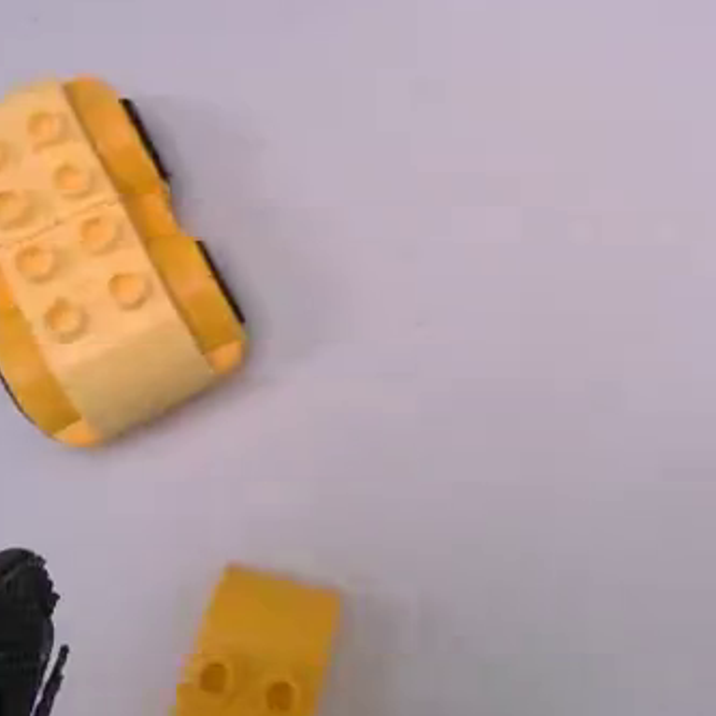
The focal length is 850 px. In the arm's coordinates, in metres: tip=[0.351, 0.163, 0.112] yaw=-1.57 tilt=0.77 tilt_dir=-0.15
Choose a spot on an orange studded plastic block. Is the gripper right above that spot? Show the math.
Orange studded plastic block: at (259, 663)
Where the gripper would land: (383, 569)
Error right in the image ≈ -0.031 m
Error up in the image ≈ -0.022 m
Image right, in the arm's axes = (cos(yaw), sin(yaw)) = (cos(-1.57), sin(-1.57)) = (0.001, -1.000)
Image up, in the arm's axes = (-sin(yaw), cos(yaw)) = (1.000, 0.001)
Move = error right × image right + error up × image up = -0.031 × (0.001, -1.000) + (-0.022) × (1.000, 0.001) = (-0.022, 0.031) m
Goal = tip + move = (0.351, 0.163) + (-0.022, 0.031) = (0.329, 0.194) m
Distance to move = √((-0.022)² + 0.031²) = 0.038 m
Lined up (within 0.02 m)? 0.038 ≥ 0.02, so no
